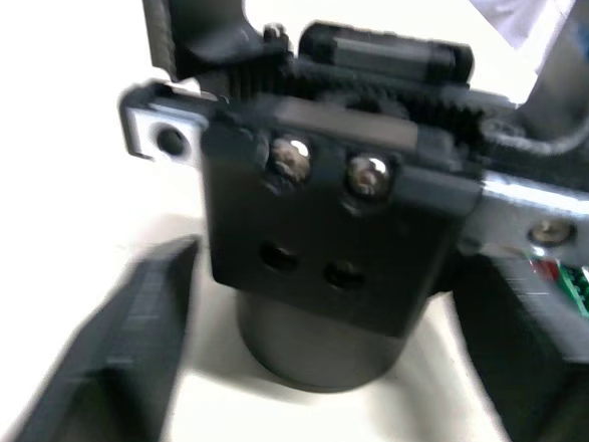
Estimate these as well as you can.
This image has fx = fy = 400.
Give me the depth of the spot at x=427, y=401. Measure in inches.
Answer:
The spot at x=427, y=401 sits about 3.7 in away.
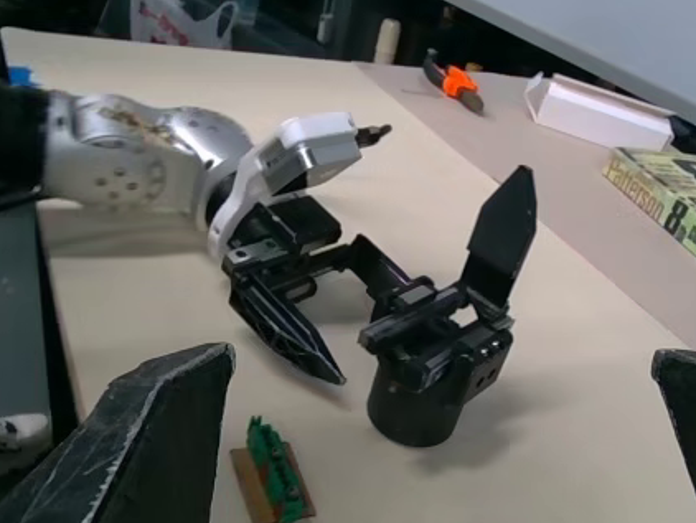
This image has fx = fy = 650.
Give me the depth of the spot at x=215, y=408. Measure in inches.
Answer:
The spot at x=215, y=408 sits about 3.9 in away.
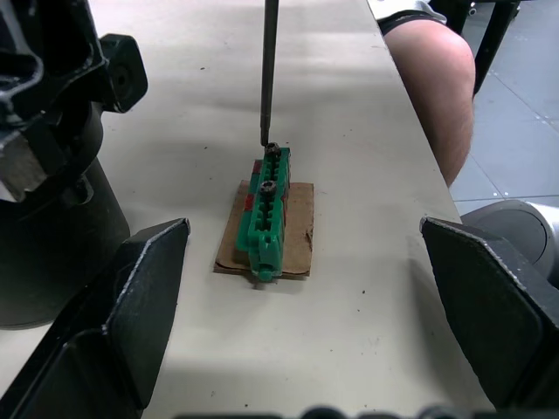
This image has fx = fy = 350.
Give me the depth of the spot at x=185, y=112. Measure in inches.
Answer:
The spot at x=185, y=112 sits about 6.5 in away.
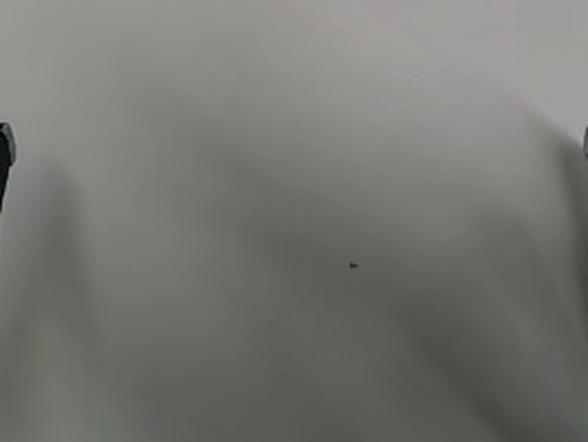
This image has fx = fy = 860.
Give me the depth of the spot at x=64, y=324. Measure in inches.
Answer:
The spot at x=64, y=324 sits about 4.7 in away.
